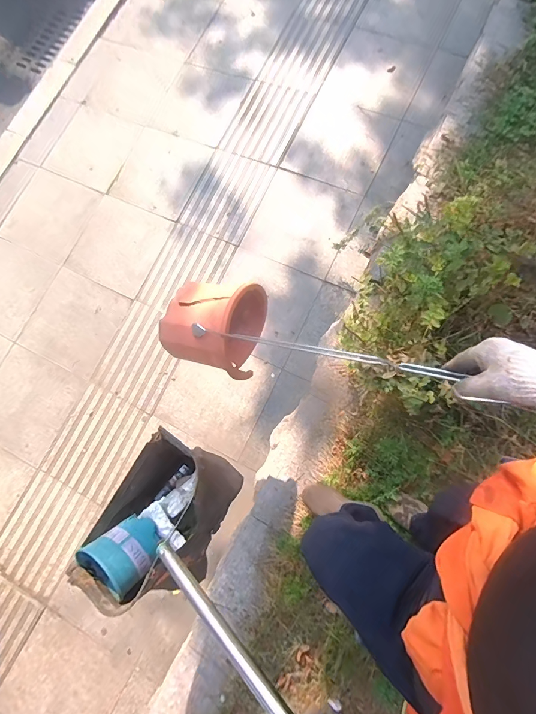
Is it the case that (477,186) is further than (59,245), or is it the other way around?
(59,245)

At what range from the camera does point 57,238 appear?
1.655 m

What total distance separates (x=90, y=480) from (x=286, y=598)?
0.879 meters

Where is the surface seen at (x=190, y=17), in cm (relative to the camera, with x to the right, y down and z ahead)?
(-37.4, -163.8, 177.1)

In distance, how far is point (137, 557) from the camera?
2.260 ft

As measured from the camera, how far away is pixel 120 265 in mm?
1682

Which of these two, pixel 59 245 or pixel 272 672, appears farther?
pixel 59 245

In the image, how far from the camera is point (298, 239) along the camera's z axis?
1768 mm

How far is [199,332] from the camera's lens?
807 millimetres

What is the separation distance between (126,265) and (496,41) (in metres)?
1.833

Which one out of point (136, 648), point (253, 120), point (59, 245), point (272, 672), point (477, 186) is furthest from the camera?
point (253, 120)

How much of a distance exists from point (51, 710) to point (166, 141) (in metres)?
2.224

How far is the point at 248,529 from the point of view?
1205 mm

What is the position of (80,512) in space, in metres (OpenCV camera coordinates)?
(-0.722, 0.599, 1.417)

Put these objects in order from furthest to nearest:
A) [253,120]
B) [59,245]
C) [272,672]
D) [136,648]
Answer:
1. [253,120]
2. [59,245]
3. [136,648]
4. [272,672]

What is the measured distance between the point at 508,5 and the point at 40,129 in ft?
6.870

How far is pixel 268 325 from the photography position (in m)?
1.664

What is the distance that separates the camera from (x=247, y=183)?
5.964ft

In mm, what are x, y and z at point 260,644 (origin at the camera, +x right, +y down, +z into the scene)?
(-22, 835, 1069)

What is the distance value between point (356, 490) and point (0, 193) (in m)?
1.966

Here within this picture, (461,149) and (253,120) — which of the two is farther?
(253,120)

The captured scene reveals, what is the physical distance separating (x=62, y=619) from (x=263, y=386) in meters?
1.093

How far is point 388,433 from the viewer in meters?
1.187
